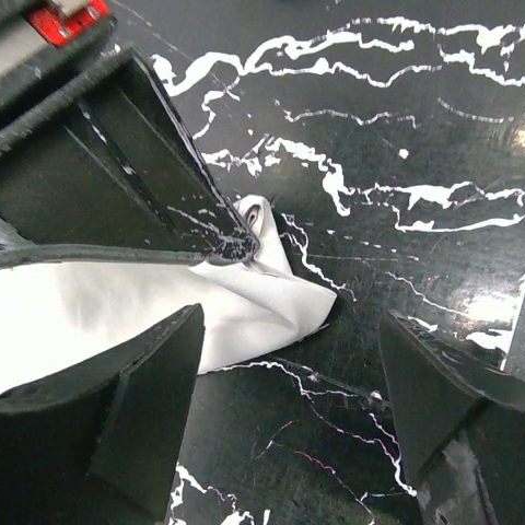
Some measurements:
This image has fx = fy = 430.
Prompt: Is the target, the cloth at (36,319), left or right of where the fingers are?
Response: left

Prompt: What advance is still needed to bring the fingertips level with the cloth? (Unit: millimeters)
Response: about 46 millimetres

